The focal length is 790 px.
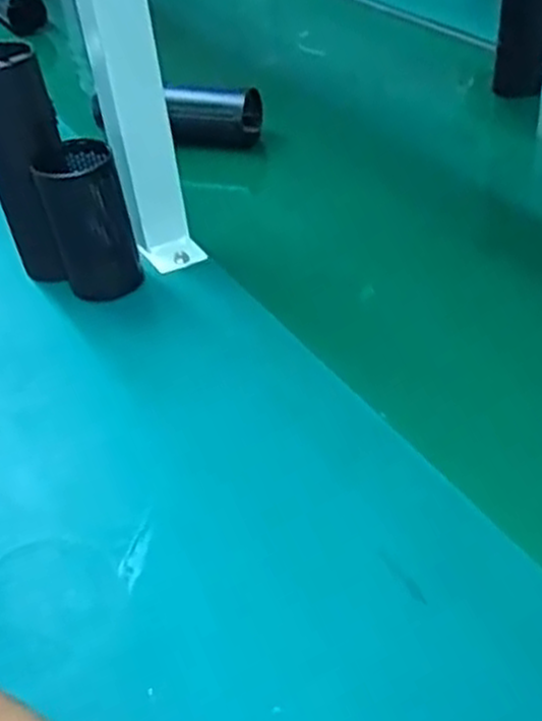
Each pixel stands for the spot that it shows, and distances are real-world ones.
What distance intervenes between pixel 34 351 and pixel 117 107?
18.0 cm

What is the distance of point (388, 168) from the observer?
2.648 feet

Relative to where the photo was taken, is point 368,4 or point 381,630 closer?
point 381,630

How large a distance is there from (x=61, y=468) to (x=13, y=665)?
0.123m

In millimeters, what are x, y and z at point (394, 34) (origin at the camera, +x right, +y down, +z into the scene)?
(183, -481, 1169)

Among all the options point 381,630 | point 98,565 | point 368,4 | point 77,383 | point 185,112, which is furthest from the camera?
point 368,4

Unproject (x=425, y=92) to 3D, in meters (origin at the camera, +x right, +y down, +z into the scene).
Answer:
(0.243, -0.419, 1.237)

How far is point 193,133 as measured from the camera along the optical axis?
0.771m

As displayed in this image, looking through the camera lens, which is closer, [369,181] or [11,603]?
[11,603]

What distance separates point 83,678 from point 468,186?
23.90 inches

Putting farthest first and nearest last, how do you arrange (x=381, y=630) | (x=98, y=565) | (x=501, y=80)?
1. (x=501, y=80)
2. (x=98, y=565)
3. (x=381, y=630)

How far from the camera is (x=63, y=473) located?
46.4cm

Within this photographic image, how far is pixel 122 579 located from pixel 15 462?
11.2 cm

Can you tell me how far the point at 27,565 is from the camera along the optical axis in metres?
0.421

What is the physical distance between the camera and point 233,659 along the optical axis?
1.211ft

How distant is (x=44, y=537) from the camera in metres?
0.433

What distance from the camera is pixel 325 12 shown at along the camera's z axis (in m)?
1.258

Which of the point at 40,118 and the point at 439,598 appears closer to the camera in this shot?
the point at 439,598

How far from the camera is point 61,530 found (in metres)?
0.435

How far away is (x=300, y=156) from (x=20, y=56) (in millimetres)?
336

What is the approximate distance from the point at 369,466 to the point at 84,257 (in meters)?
0.266

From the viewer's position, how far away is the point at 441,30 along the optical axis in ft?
3.774

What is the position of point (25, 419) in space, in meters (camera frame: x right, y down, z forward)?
(-0.150, 0.037, 0.500)
